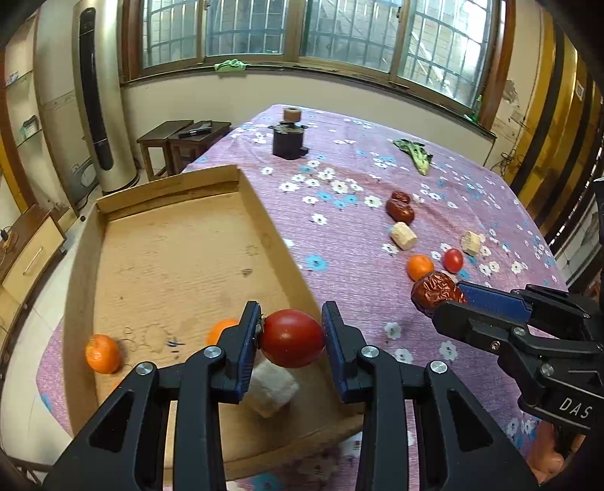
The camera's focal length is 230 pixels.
Compute the depth of point 217,320 in camera coordinates. Answer: 0.180 m
Compute the depth of point 151,137 in camera coordinates. Answer: 1.158 m
Compute the depth of point 321,123 in camera coordinates. Answer: 0.582 m
Compute the depth of point 138,191 in camera coordinates. Answer: 0.239 m
Compute the depth of point 439,183 in camera coordinates. Answer: 0.423 m
Compute the depth of point 275,101 in camera coordinates. Answer: 1.214 m
More than 1.7 m between the camera and point 353,95? Answer: No
How far apart are point 353,95 and point 217,320 in real space, point to point? Answer: 1.375 m
